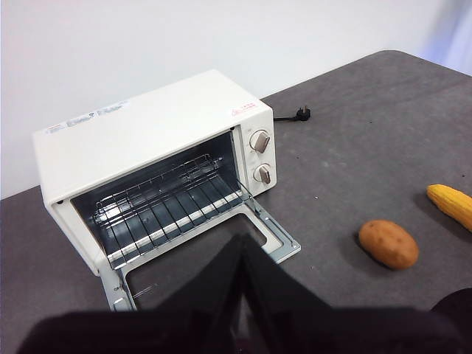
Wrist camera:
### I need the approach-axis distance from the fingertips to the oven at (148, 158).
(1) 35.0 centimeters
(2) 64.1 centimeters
(1)

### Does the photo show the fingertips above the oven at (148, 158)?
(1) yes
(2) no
(2)

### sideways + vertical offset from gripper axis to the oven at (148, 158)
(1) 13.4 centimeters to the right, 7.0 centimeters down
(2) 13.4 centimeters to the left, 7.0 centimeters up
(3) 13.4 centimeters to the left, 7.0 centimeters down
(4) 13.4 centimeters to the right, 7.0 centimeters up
(3)

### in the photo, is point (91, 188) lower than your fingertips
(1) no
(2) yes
(1)

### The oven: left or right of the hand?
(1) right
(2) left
(2)

